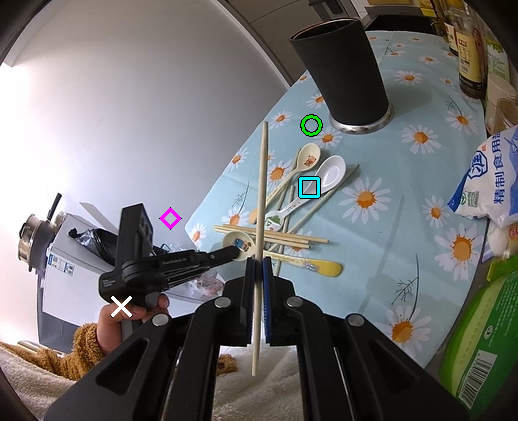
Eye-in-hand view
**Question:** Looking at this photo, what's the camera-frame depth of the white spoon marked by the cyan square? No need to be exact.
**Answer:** 259 millimeters from the camera.

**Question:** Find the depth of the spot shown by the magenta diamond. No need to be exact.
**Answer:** Close to 1475 millimeters.

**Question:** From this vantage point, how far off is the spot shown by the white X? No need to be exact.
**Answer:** Approximately 157 millimeters.

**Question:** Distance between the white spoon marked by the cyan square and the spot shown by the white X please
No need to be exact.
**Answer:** Approximately 272 millimeters.

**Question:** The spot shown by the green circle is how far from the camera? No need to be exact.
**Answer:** About 330 millimeters from the camera.

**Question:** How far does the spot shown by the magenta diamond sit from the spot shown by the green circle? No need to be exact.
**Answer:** Estimated: 1401 millimeters.

